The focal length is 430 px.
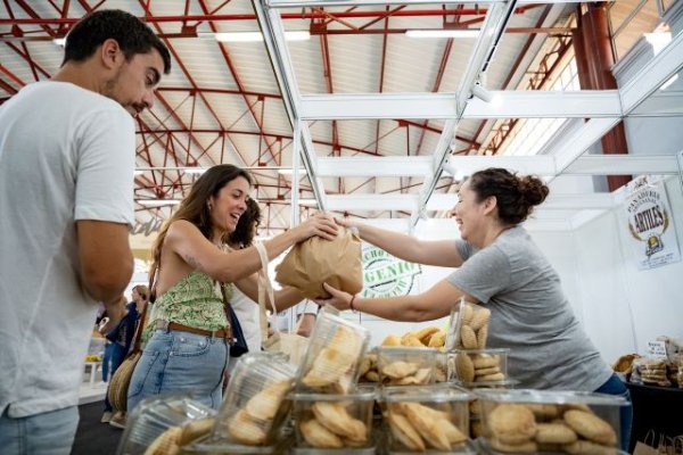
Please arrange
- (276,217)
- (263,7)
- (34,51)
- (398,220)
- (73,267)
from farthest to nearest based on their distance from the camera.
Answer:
(276,217), (34,51), (398,220), (263,7), (73,267)

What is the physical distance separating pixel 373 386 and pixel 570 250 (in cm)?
508

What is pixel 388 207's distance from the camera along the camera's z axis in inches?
177

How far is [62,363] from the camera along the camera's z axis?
859 millimetres

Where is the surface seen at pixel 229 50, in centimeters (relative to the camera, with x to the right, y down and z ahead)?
(-226, -357, 857)

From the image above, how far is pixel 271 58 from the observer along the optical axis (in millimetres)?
2137

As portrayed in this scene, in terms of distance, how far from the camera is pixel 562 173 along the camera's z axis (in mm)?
3703

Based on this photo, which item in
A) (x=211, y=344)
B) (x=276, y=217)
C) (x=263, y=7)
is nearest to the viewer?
(x=211, y=344)

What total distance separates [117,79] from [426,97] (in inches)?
85.5

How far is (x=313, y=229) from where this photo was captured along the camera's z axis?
141cm

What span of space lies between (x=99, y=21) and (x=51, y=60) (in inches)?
421

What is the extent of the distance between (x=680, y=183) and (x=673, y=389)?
71.9 inches

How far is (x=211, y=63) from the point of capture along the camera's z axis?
9.22 metres

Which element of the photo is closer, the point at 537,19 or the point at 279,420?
the point at 279,420

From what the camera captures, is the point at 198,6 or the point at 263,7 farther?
the point at 198,6

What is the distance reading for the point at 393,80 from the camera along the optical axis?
8.47 meters

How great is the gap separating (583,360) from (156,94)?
36.9ft

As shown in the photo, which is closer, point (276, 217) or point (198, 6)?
point (198, 6)

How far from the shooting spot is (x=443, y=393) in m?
0.82

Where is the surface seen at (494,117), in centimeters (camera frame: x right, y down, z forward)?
(105, -76, 292)

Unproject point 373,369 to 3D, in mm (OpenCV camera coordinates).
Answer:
(82, 358, 1073)

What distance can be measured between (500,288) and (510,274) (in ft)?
0.20

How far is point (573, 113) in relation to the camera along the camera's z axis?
2857mm
